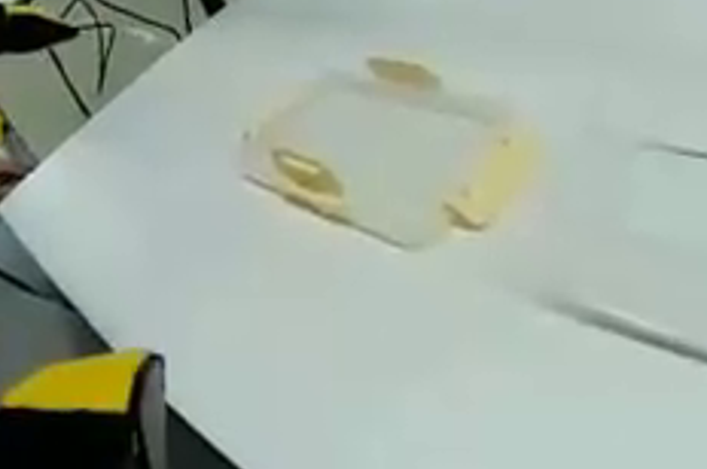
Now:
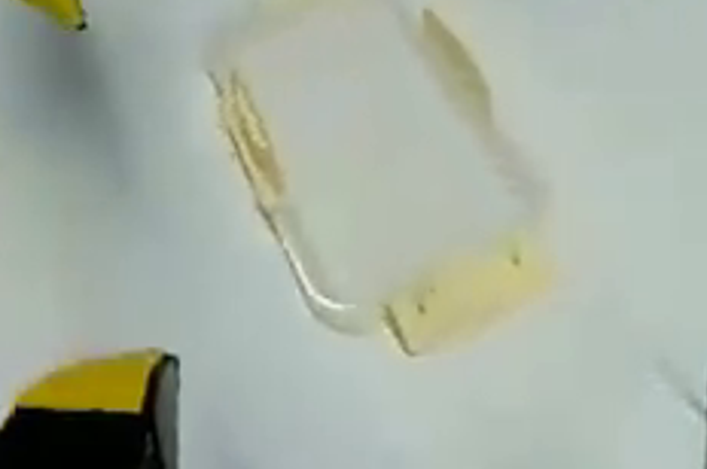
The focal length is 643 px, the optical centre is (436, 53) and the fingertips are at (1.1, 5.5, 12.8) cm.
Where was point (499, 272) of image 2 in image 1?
[501, 152]
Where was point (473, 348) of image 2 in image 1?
[514, 200]
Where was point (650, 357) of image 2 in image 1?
[630, 142]
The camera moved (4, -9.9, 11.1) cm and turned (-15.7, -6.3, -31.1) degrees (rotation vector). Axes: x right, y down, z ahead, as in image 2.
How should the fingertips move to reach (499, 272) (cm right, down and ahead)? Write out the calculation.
Same point in image 1: (501, 152)
Lens distortion: small
Corrected for the turn = (501, 152) rotated by (15.7, 6.3, 31.1) degrees = (555, 22)
Shift in y = 22 − 272 = -250 px
Pixels from centre = 22 − 53 = -31 px
Depth = (focal length × move down − pixels from centre × move ahead) / shift = (643 × (-9.9) − (-31) × 11.1) / (-250) = (-6365.7 − (-344.1)) / (-250) = -6021.6 / (-250) = 24.1 cm
Right of the camera ≈ 2.4 cm
Down from the camera ≈ 8.6 cm
From the fingertips = (right, down, depth) − fingertips = (2.4, 8.6, 24.1) − (1.1, 5.5, 12.8) = (1.3, 3.1, 11.3) cm
Between the fingers? no
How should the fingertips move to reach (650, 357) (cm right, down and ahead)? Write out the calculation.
Same point in image 1: (630, 142)
Lens distortion: too large to triangulate
Depth ≈ 21.7 cm
Right of the camera ≈ 8.2 cm
Down from the camera ≈ 11.7 cm
From the fingertips = (right, down, depth) − fingertips = (8.2, 11.7, 21.7) − (1.1, 5.5, 12.8) = (7.1, 6.2, 8.9) cm
Between the fingers? no
